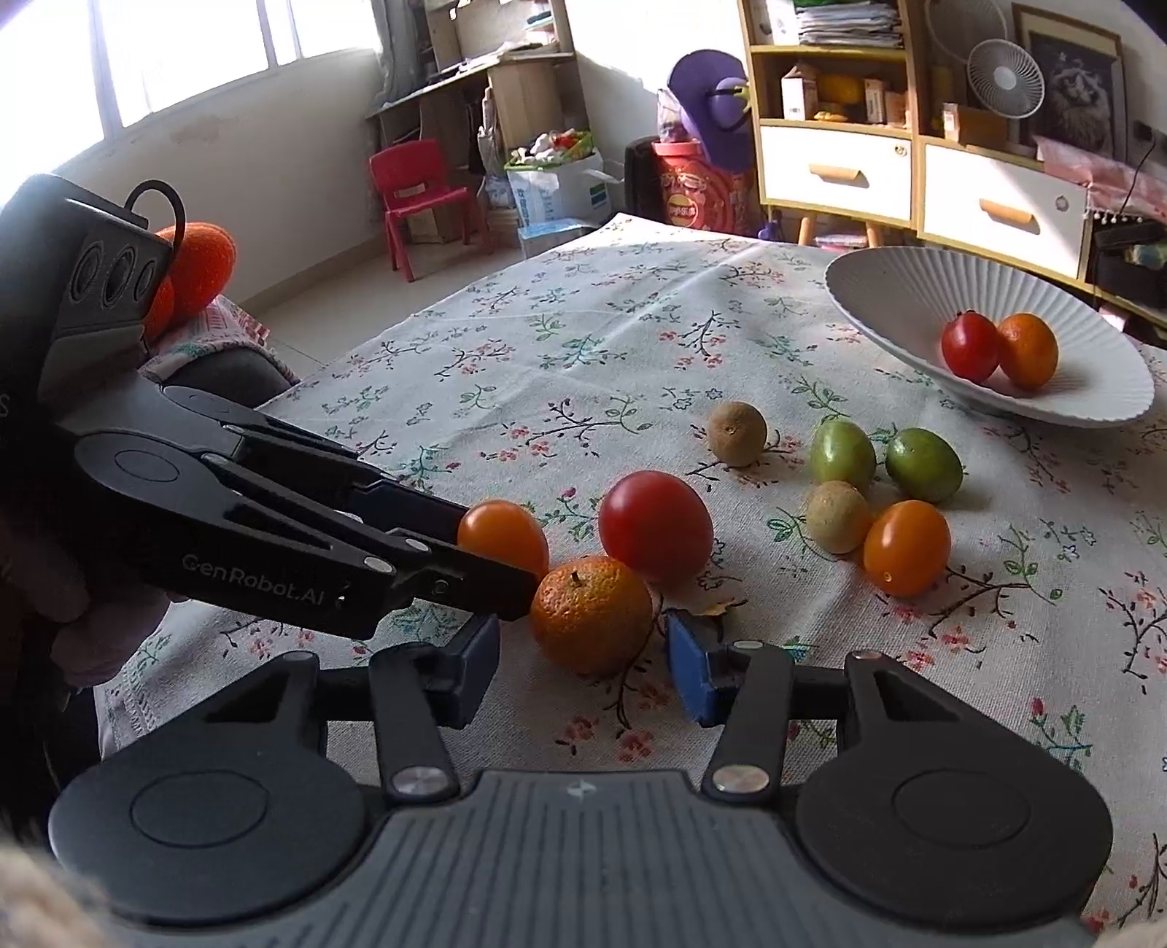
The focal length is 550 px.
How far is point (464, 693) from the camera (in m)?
0.094
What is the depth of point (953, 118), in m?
0.649
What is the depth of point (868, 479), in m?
0.184
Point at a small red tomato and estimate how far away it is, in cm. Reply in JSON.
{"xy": [970, 340], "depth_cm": 21.1}
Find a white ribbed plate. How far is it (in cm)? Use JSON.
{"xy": [897, 294], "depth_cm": 27.4}
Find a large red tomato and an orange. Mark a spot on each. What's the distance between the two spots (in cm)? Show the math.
Large red tomato: pixel (654, 521), depth ≈ 16.5 cm
Orange: pixel (593, 607), depth ≈ 13.4 cm
Offset in the image plane ≈ 2.8 cm
Depth offset = 16.5 − 13.4 = 3.1 cm
Straight-line distance = √(offset in the image plane² + depth offset²) = √(2.8² + 3.1²) = 4.2 cm
